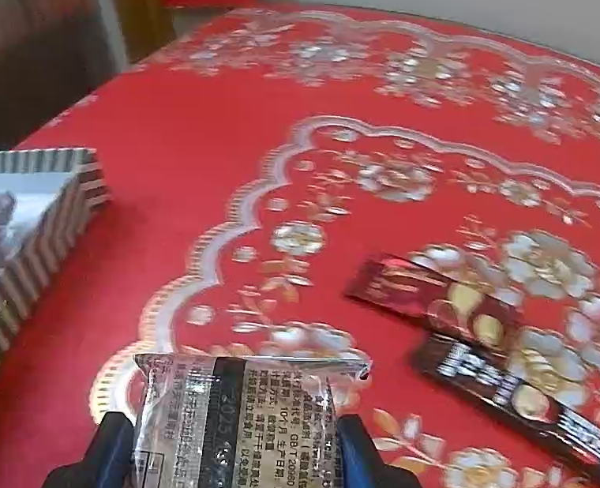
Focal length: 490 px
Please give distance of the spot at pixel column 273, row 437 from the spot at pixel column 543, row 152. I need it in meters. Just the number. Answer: 0.327
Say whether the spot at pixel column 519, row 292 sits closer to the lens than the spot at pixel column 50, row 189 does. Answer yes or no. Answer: Yes
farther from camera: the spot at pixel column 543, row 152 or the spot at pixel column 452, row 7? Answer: spot at pixel column 452, row 7
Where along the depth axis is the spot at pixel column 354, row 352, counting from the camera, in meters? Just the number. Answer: 0.211
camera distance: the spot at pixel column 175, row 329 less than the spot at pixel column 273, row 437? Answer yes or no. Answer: No
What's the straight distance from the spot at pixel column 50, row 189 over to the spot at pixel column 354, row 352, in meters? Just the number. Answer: 0.227
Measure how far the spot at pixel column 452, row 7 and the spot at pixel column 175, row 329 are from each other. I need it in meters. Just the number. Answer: 0.548
